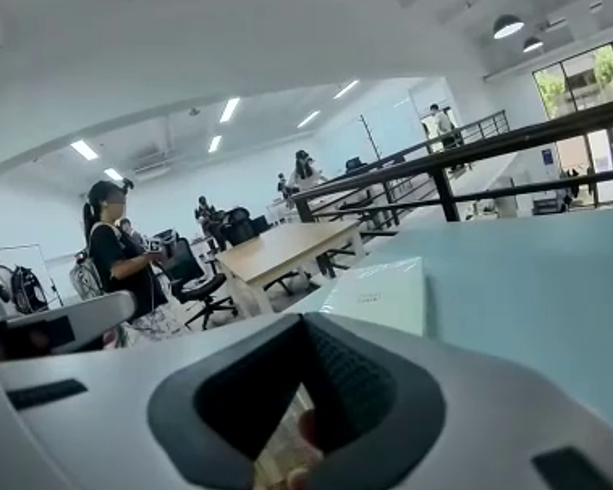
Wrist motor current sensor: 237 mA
[request] What's the range from the camera to the surface at column 466, row 227? Reply in plain English.
[reply] That's 2.6 feet.
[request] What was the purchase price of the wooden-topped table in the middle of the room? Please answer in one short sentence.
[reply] The purchase price of the table cannot be determined from the photo.
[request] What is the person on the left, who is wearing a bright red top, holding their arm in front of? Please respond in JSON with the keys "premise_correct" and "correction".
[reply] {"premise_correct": false, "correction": "The person on the left is wearing a black top, not a bright red one."}
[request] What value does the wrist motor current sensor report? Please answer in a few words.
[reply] 237 mA
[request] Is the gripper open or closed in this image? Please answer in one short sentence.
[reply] The gripper appears closed, as the tips of its fingers meet.
